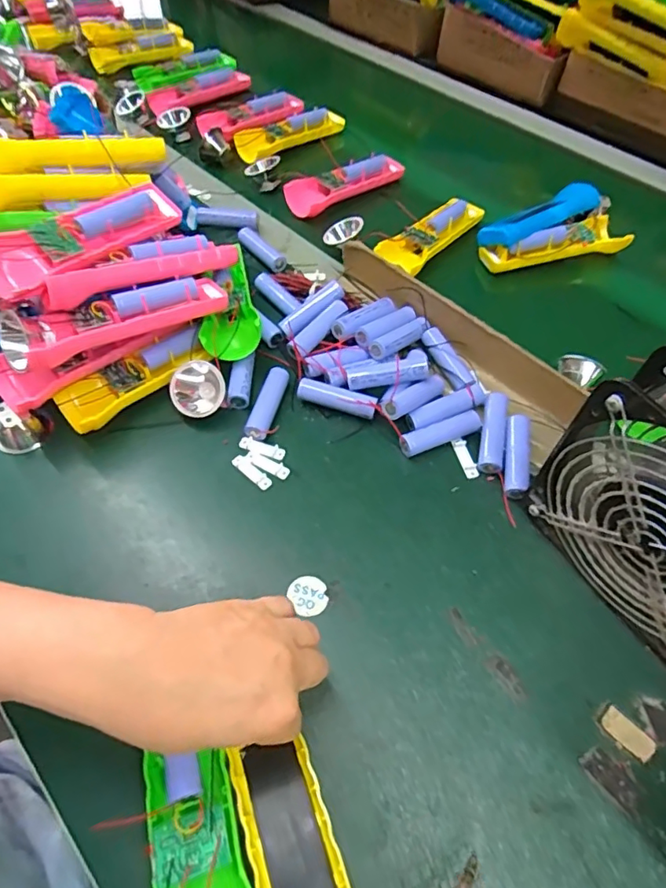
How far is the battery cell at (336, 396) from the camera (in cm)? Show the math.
Edge pixels: (297, 387), (375, 409)
Physical size: about 6.7 cm
Size in pixels = sqrt((375 - 297)^2 + (409 - 387)^2) = 81 px
Focal length: about 540 px
Depth = focal length * physical size / size in pixels = 540 * 6.7 / 81 = 44.7 cm
